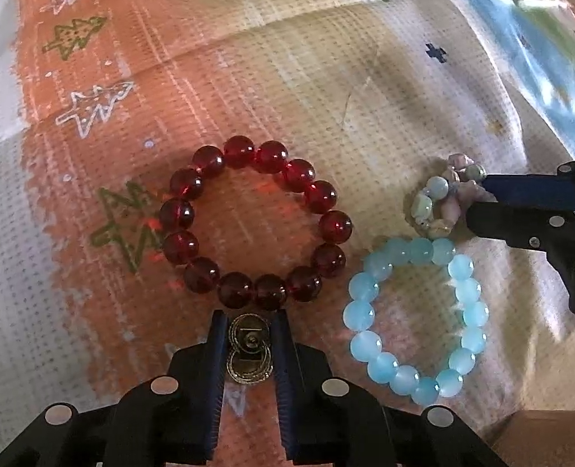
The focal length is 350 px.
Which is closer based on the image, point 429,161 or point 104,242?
point 104,242

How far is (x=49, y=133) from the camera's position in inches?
5.29

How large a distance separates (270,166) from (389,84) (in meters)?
0.086

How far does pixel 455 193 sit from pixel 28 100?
0.227m

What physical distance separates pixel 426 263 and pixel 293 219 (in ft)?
0.199

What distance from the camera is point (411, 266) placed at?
0.139 metres

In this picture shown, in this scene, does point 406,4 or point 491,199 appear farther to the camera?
point 406,4

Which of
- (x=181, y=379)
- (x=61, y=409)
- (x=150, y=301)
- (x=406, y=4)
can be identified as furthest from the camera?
(x=406, y=4)

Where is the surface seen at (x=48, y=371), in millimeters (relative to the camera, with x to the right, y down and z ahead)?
(-92, 54, 102)

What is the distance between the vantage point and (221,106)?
0.493 feet

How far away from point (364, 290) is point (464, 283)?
5.1 cm

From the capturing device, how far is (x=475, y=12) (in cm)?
20.4

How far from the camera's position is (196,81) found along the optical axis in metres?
0.153

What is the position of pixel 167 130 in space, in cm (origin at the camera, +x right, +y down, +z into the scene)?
(-5.3, -4.7, 14.3)

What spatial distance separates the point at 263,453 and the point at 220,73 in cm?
16.9

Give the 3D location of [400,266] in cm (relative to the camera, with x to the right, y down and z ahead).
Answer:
(4.8, 1.3, 13.9)

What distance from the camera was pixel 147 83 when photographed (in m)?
0.149

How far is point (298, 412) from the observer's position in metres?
0.073

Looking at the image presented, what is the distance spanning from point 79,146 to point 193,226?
6.9 centimetres

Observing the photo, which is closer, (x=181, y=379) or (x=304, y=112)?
(x=181, y=379)

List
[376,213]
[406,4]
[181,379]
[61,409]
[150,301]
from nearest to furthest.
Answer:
[61,409]
[181,379]
[150,301]
[376,213]
[406,4]

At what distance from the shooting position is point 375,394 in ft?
0.392

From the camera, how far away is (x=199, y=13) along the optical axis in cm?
16.8
